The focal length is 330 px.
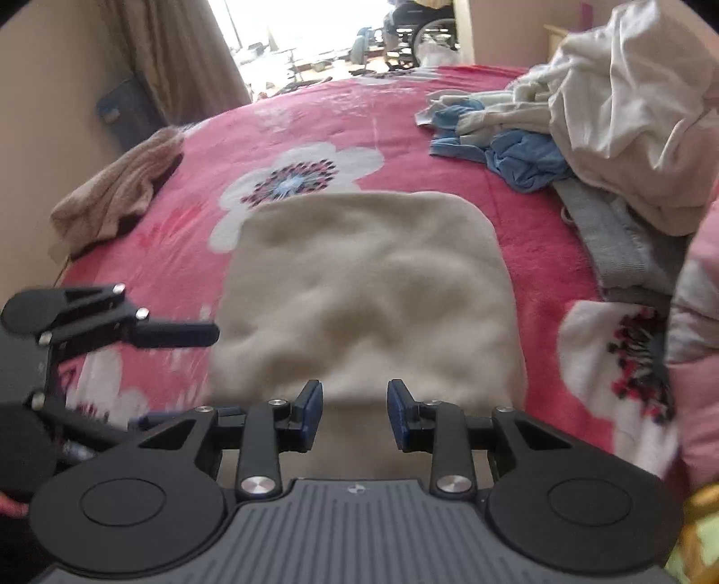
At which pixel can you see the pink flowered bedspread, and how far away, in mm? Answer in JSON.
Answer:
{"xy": [324, 112], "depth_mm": 578}

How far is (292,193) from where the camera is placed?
417 millimetres

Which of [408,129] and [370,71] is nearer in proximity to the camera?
[408,129]

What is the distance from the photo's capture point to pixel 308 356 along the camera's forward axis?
0.644 feet

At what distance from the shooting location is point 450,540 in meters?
0.042

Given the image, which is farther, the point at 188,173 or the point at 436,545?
the point at 188,173

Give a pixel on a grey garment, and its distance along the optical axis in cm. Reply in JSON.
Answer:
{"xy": [602, 234], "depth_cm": 24.7}

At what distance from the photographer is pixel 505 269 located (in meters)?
0.227

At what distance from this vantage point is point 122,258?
1.429 ft

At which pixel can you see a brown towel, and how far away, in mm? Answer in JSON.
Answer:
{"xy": [117, 193], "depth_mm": 460}

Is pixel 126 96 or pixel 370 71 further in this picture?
pixel 370 71

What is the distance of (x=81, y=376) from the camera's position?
30.4cm

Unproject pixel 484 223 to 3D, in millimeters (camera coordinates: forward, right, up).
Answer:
(262, 105, 71)

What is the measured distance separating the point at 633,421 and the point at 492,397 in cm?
13.3

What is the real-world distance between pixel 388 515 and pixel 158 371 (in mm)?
319

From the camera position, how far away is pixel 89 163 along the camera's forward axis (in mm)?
1114

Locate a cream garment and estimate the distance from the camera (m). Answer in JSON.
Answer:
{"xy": [369, 279], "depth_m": 0.231}

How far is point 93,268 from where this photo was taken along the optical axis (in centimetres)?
44.6

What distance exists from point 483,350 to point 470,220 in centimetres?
12.5

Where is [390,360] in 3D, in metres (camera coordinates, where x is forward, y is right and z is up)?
(0.193, 0.018, -0.031)

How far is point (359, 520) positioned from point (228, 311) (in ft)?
0.709
